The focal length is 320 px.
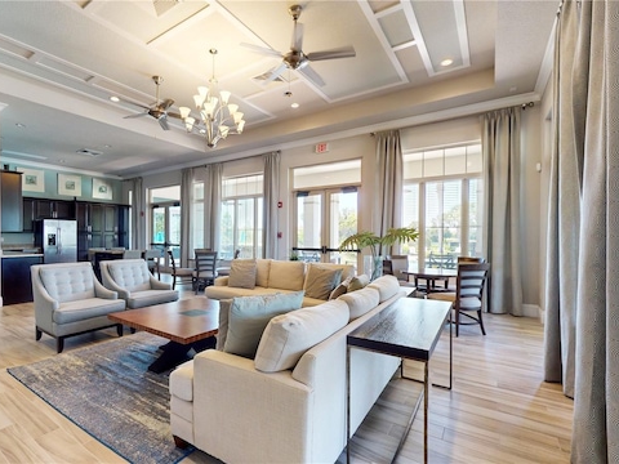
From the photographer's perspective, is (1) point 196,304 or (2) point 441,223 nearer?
(1) point 196,304

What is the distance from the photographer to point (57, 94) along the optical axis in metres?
4.86

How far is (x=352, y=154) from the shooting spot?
6.56 meters

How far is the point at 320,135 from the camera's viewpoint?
679 centimetres

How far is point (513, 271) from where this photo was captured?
208 inches

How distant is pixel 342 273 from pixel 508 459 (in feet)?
8.79

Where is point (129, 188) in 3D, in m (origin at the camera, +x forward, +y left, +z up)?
(10.60, 6.38, 1.53)

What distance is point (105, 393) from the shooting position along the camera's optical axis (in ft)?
7.74

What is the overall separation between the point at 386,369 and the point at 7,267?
6650 millimetres

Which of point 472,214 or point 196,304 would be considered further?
point 472,214

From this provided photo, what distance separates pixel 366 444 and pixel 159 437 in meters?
1.29

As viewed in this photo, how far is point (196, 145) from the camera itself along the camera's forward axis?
761 cm

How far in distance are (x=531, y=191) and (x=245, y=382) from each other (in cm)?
541

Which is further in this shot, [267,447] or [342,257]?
[342,257]

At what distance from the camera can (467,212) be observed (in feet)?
19.0

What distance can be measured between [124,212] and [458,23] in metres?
10.7

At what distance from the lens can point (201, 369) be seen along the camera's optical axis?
168 centimetres

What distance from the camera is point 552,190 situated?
3074 mm

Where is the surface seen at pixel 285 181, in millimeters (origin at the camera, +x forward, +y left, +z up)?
(7295, 590, 1167)

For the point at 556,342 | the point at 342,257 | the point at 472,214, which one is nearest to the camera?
the point at 556,342

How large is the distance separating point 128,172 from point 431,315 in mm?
10624

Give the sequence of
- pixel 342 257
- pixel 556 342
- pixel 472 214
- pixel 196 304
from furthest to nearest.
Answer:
pixel 342 257 > pixel 472 214 > pixel 196 304 > pixel 556 342

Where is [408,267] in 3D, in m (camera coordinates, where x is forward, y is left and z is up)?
(5.73, -1.64, -0.61)
